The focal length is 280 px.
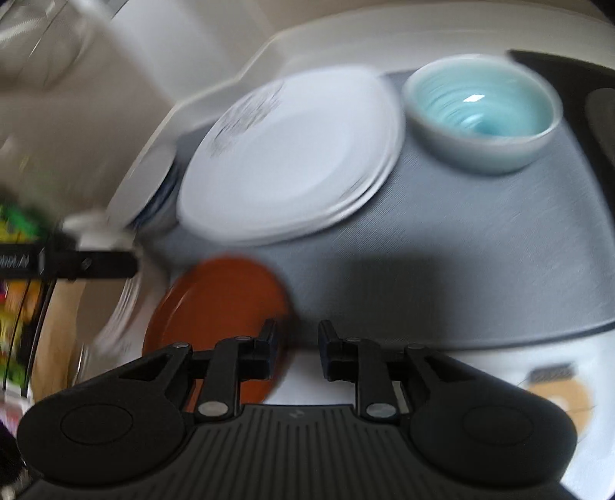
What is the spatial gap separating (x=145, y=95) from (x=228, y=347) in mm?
454

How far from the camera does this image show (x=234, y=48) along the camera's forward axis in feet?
1.06

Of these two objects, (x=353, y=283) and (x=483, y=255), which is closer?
(x=483, y=255)

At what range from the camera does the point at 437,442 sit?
4.3 cm

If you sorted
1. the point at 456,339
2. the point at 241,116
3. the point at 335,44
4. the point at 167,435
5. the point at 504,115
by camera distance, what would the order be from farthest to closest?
the point at 335,44, the point at 241,116, the point at 504,115, the point at 456,339, the point at 167,435

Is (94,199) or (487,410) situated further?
(94,199)

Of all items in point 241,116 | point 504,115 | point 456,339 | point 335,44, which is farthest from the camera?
point 335,44

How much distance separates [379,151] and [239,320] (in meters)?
0.15

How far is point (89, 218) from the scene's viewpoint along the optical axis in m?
0.35

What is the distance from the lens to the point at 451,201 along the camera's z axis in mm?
177

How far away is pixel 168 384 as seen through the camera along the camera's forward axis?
63 millimetres

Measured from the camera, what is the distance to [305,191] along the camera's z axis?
8.89 inches

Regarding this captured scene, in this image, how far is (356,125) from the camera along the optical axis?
22.5cm

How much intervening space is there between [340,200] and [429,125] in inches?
3.20

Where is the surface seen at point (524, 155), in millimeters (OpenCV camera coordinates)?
(142, -65, 129)

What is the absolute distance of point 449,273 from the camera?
15.9 cm

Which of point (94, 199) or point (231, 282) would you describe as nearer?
point (231, 282)

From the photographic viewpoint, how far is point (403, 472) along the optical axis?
0.123 feet

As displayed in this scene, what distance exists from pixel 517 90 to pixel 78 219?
62.5 centimetres

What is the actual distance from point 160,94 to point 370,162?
39.9 centimetres

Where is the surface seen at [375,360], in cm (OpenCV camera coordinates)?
(2.4, 3.1, 8.1)

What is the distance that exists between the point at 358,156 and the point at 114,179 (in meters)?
0.34

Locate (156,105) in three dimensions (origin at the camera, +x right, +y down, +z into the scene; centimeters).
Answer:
(-23.2, -25.0, 38.0)
